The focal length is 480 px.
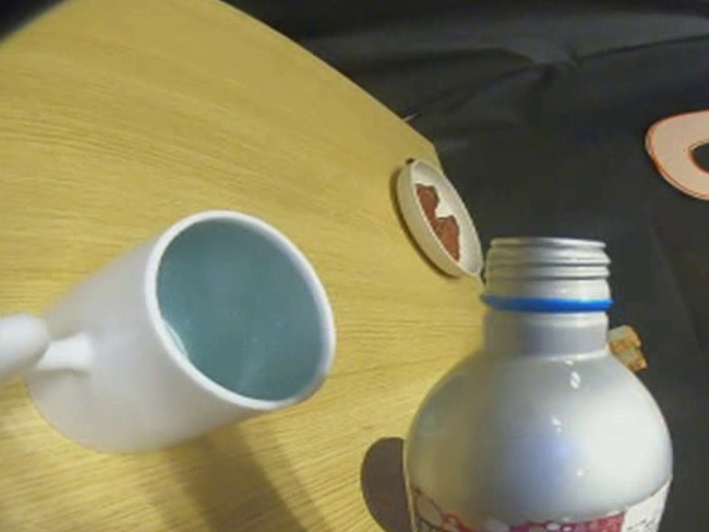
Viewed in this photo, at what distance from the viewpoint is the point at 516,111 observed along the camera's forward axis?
91.7 centimetres

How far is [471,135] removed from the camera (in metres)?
0.970

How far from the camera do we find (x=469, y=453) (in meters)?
0.090

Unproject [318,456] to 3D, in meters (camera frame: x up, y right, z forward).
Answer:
(-0.134, -0.029, 0.285)

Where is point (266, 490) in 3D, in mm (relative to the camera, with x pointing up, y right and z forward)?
(-132, -57, 234)

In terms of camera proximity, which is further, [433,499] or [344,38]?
[344,38]

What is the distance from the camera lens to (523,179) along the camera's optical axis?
2.921 ft

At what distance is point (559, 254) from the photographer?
0.312 ft

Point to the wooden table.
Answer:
[56, 191]

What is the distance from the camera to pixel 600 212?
2.581ft

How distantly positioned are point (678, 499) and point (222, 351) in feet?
2.466

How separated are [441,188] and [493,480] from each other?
69.7 cm

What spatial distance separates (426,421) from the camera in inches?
4.14

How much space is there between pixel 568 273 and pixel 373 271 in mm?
380

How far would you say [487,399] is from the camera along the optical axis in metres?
0.095

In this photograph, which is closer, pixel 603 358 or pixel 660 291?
pixel 603 358

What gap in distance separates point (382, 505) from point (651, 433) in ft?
0.900

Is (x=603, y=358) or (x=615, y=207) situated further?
(x=615, y=207)
